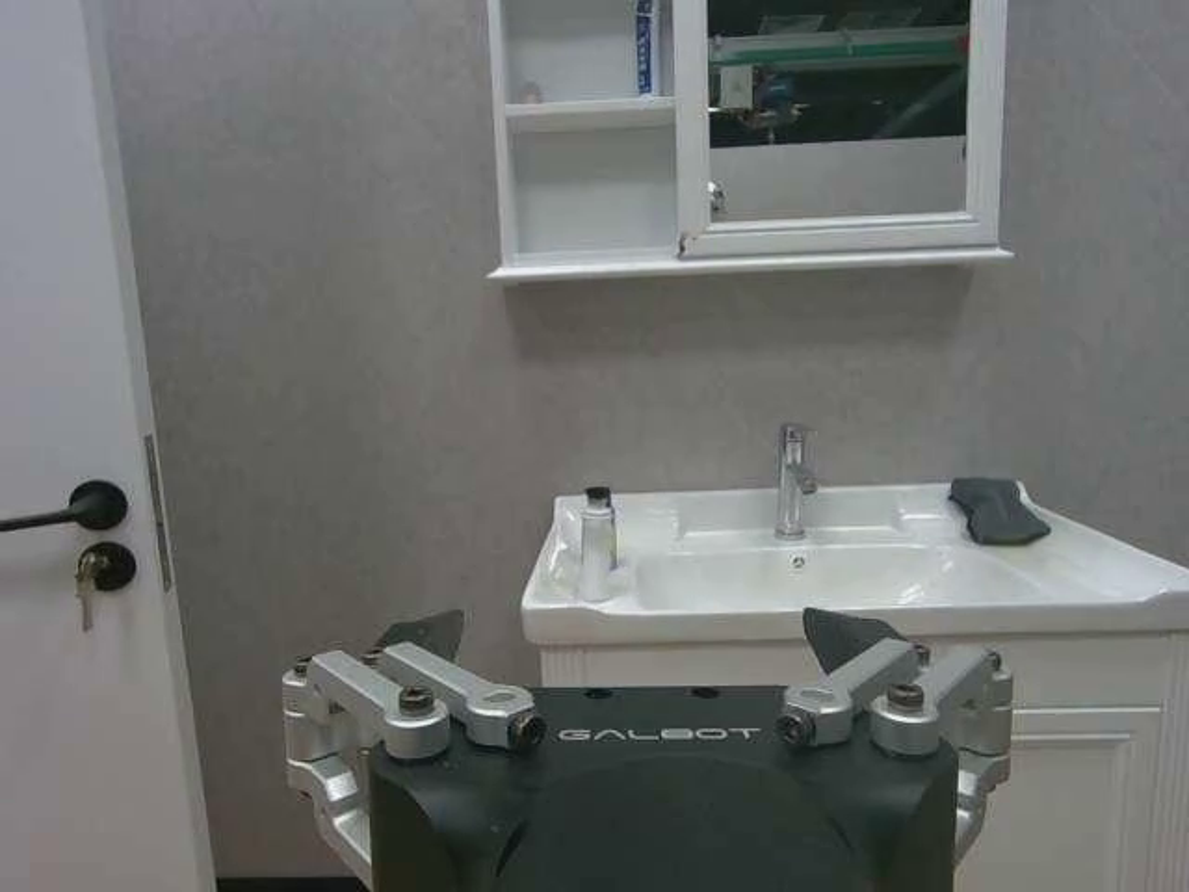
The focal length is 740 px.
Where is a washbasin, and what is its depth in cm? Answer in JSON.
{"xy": [708, 575], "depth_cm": 115.0}
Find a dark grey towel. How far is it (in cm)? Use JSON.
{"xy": [996, 515], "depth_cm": 112.2}
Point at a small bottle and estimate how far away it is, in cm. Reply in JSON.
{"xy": [601, 552], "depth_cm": 93.5}
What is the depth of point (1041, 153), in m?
1.151
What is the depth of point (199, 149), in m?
1.209
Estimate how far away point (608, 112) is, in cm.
110.0
